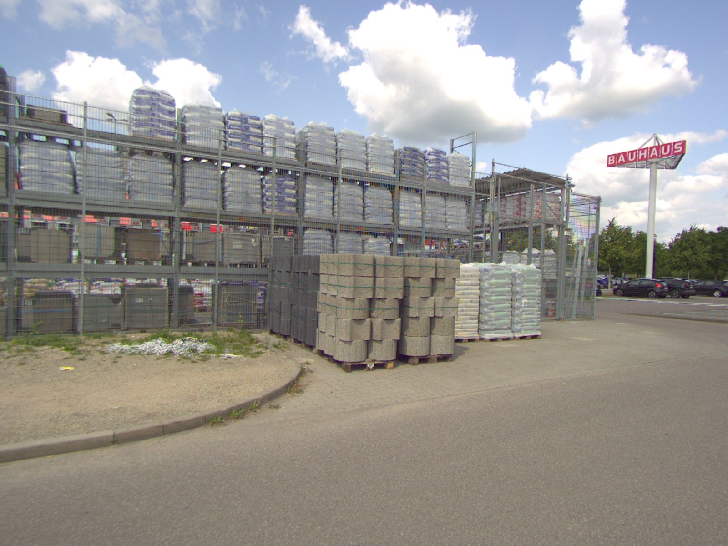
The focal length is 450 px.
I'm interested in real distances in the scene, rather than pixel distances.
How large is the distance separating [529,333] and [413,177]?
4.97 m

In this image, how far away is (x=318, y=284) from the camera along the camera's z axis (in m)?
7.12

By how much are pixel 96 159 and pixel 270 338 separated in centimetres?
479

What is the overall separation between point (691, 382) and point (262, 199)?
28.3 ft

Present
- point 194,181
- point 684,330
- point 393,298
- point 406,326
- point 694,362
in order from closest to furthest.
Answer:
point 393,298
point 406,326
point 694,362
point 194,181
point 684,330

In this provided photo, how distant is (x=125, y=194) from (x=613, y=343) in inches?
409

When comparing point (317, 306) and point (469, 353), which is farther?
point (469, 353)

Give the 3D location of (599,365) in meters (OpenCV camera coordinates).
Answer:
(3.82, 1.45, 7.32)

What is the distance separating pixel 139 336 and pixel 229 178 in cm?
368

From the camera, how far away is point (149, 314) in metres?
9.16

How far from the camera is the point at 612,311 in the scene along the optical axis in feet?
56.9

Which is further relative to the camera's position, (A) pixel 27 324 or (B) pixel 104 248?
(B) pixel 104 248

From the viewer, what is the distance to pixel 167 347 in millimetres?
6775

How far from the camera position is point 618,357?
26.5ft

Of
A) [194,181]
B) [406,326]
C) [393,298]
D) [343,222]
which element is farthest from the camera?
[343,222]

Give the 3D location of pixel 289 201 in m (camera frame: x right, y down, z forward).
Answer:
(-1.79, -1.64, 10.66)

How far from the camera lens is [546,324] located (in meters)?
12.5

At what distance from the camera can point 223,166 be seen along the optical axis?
989 cm

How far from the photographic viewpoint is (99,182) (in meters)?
8.67

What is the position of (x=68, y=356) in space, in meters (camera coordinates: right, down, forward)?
(-4.10, 1.11, 6.14)

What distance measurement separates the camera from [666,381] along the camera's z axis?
6395mm

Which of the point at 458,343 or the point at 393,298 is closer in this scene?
the point at 393,298

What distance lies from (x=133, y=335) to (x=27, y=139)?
4004 mm
